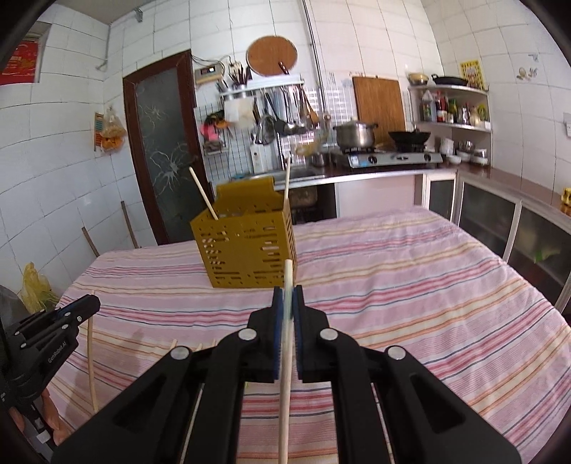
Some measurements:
What's the distance to the point at (204, 237) from the camera position? Answer in millimeters. Leave out the unit.
Answer: 333
How much is the distance from the point at (350, 166) to the point at (204, 237)? Answer in millimeters. Leave out the unit.
Answer: 993
What's the range from the camera to the point at (188, 86)? Answer in millimeters. Leave out the unit.
Answer: 1256
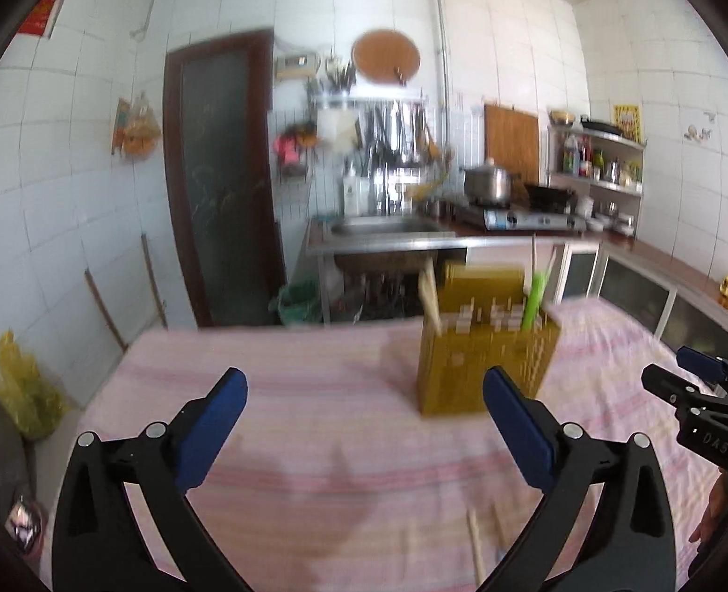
What's the distance to the point at (272, 308) from the camera position? Answer in millimeters. Leave out the unit.
Answer: 1413
How much is the distance from the point at (162, 221) to the point at (272, 308)? Answer in millimeters. Leave out the unit.
Answer: 877
What's the range from the camera to the point at (301, 277)? Answer in millimeters. Leave out the unit.
Answer: 1628
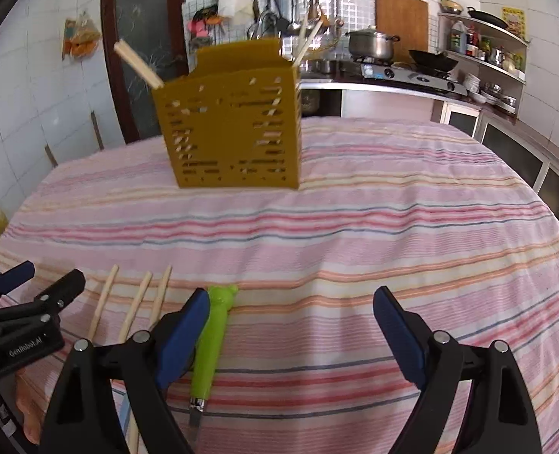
What's the distance to the point at (241, 327) from the camera position? Answer in millimeters. Leave out the unit.
Answer: 141
How much is the distance from the point at (241, 327) to the point at (359, 398)? Answer in millimeters. Leave out the unit.
Answer: 85
What's the range from the camera to the point at (223, 228)? Answer in millimeters. Leave out the unit.
Answer: 208
